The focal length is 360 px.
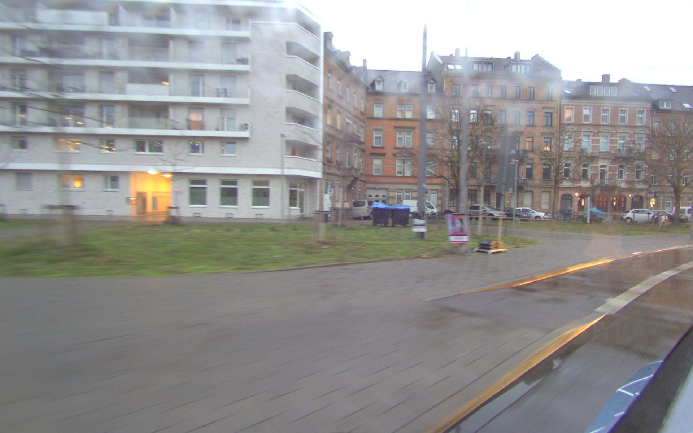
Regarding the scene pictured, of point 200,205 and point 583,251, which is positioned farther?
point 200,205

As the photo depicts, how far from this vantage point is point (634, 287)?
7.14m

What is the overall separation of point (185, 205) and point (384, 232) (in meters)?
21.4

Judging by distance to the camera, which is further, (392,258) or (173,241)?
(173,241)

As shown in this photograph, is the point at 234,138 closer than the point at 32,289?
No

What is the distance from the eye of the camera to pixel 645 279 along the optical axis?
26.6ft

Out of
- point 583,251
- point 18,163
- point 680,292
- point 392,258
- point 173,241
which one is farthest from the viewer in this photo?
point 18,163

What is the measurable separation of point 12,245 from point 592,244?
1968 cm

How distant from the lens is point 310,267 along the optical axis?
748 cm

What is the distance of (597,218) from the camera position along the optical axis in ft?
109

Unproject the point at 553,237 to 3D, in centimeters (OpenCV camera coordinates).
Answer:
(1041, 118, 1763)

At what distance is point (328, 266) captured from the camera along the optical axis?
7.63 meters

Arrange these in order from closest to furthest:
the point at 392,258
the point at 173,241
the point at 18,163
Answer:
1. the point at 392,258
2. the point at 173,241
3. the point at 18,163

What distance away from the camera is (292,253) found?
31.1 feet

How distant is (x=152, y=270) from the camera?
675 centimetres

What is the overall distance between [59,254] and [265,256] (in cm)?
436

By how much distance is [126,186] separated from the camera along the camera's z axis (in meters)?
31.4

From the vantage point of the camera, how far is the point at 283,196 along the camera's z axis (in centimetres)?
3190

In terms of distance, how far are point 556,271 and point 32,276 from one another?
1077 cm

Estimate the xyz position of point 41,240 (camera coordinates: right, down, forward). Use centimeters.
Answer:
(-842, 76, 1004)

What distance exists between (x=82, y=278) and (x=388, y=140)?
1717 inches

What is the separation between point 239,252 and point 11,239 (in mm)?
7382

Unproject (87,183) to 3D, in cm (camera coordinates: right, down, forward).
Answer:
(-2212, -244, 3123)
